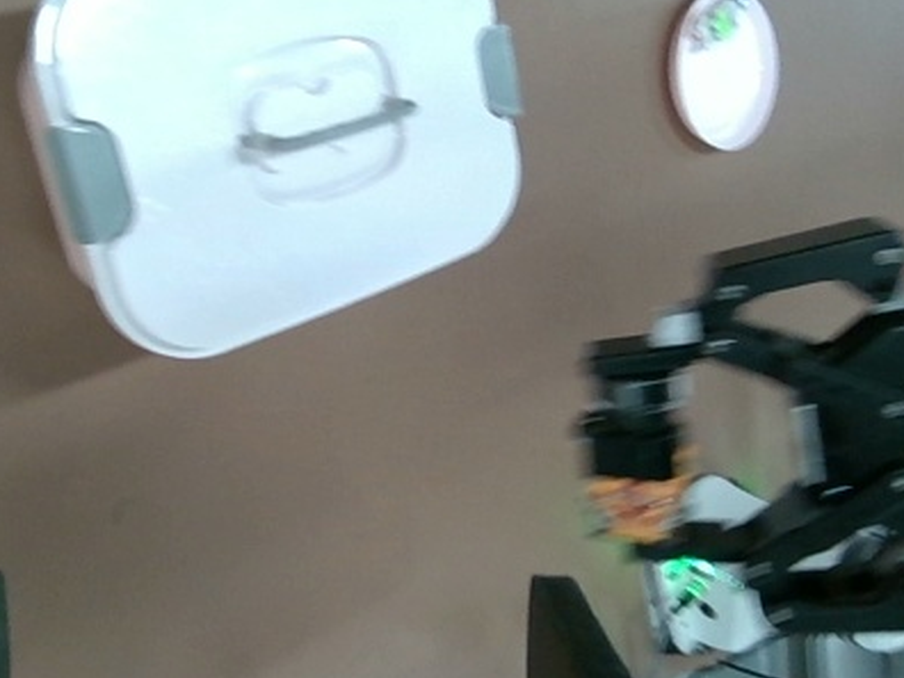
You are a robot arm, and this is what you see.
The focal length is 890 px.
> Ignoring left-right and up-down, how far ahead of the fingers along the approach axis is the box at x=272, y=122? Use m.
0.377 metres
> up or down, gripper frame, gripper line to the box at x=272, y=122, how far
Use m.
up: 0.130 metres
